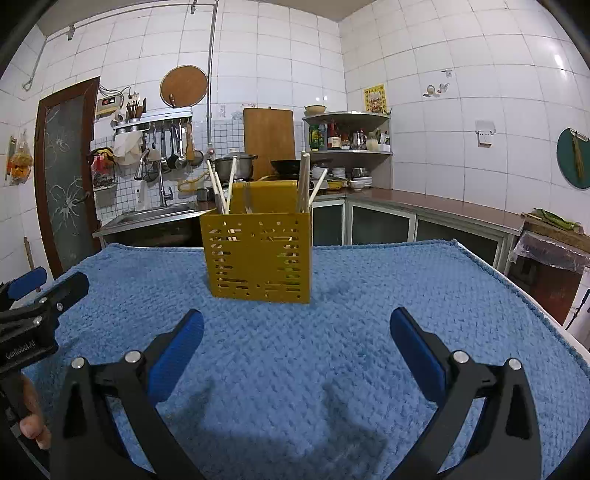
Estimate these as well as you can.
Relative to pixel (113, 222), pixel (220, 95) is further back by 1.3 ft.
Relative to the camera, pixel (450, 244) sits at a depth of 1.6 ft.
Along the camera's viewing axis, pixel (151, 209) is 4.2 ft out.
Looking through the camera, pixel (211, 366) is about 0.7 ft away.
The z-distance from the camera to pixel (204, 90) is 4.2 ft.
Looking through the camera, pixel (216, 106) is about 4.6 ft away.
